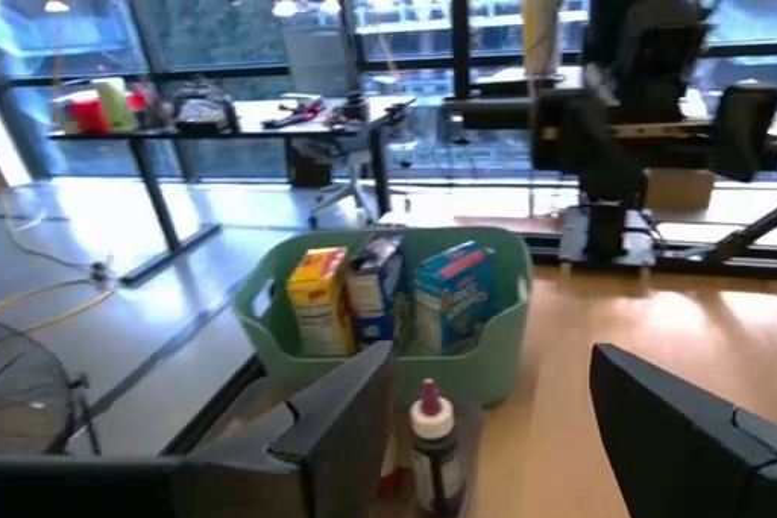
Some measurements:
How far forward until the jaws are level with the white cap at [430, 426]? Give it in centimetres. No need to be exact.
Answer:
Approx. 18 cm
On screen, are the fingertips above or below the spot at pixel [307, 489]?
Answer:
Above
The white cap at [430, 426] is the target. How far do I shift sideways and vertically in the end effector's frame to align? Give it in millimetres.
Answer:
Left by 22 mm, then down by 151 mm
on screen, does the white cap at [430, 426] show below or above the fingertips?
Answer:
Below
